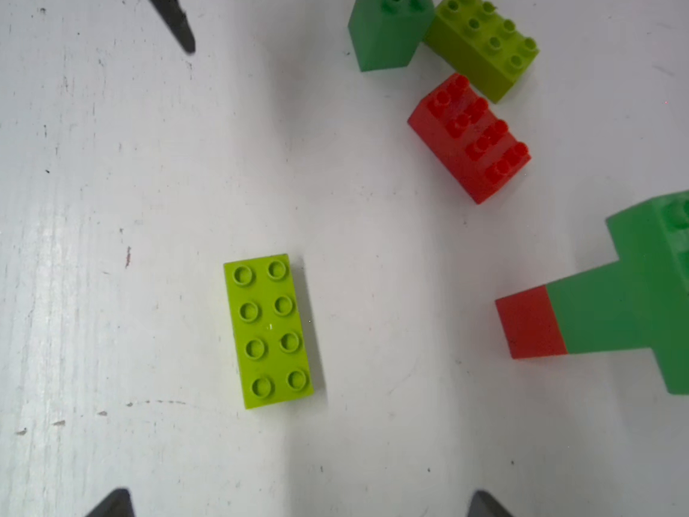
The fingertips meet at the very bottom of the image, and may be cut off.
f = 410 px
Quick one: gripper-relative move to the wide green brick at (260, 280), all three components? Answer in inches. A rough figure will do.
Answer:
That's 1 inch left, 0 inches up and 4 inches forward.
